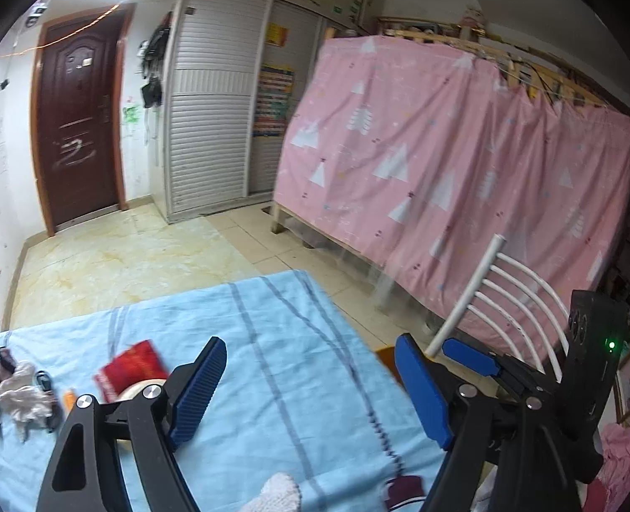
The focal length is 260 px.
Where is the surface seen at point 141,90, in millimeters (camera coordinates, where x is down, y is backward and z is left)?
(-1182, -1205, 1183)

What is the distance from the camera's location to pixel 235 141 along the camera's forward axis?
1.914m

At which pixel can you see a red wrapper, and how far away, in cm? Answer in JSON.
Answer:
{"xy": [129, 366], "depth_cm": 17.4}

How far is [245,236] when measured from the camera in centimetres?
188.3

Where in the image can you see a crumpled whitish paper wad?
(22,396)

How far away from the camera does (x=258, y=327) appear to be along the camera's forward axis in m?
0.275

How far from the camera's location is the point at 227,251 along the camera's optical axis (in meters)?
1.686

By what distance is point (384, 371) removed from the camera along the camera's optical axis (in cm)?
25.6

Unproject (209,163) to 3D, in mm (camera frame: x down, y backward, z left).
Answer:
(-755, -1857, 837)

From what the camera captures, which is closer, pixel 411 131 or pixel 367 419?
pixel 367 419

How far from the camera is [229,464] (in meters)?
0.147

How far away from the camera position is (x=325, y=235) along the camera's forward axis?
1.640 metres

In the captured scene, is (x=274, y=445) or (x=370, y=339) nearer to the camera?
(x=274, y=445)

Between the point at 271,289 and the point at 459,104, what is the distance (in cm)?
126.4

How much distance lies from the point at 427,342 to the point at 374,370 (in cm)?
122.3

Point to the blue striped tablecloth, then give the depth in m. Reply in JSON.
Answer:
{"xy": [265, 364], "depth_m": 0.239}

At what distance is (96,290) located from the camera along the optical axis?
1.128 metres

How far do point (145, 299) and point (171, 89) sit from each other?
1402mm

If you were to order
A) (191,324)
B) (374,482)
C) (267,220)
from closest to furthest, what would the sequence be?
(374,482) → (191,324) → (267,220)

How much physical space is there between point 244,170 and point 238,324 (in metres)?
2.114
